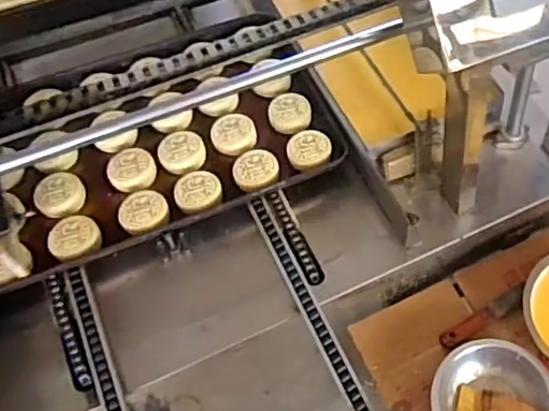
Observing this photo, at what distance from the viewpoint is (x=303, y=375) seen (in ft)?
4.138

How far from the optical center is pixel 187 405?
3.583 ft

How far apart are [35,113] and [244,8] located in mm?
583

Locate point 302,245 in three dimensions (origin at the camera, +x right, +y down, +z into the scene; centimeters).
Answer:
(5.0, 6.3, 97.0)

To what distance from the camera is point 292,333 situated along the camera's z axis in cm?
122.7

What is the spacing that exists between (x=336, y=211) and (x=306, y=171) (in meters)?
0.081

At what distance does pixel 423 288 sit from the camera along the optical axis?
40.60 inches

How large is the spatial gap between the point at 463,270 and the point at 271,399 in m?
0.491

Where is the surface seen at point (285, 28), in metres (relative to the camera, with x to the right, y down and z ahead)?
(0.024, -0.248, 0.908)

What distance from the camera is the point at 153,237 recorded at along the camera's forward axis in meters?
0.999

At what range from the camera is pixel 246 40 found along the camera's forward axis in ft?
2.968

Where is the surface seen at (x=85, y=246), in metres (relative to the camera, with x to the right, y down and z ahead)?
(-0.262, 0.063, 0.990)

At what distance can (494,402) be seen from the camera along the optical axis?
2.838 ft

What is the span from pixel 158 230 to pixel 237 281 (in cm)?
14.3

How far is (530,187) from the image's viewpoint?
0.994m

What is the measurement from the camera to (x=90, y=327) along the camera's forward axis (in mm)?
950
